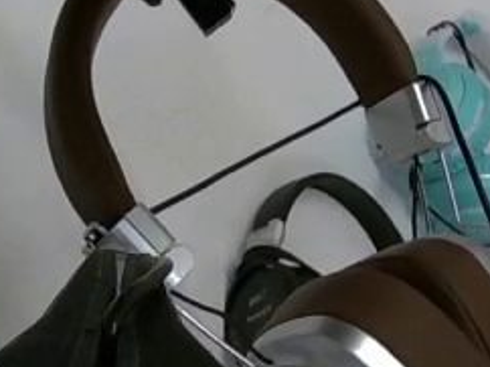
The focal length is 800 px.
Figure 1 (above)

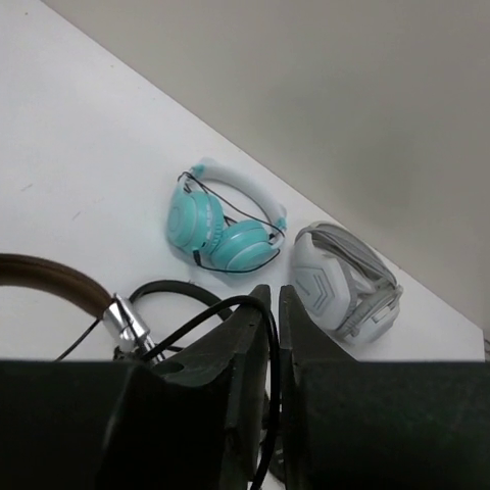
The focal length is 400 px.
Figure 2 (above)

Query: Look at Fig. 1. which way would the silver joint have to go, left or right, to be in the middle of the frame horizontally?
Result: left
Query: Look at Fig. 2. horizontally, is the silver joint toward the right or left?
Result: left
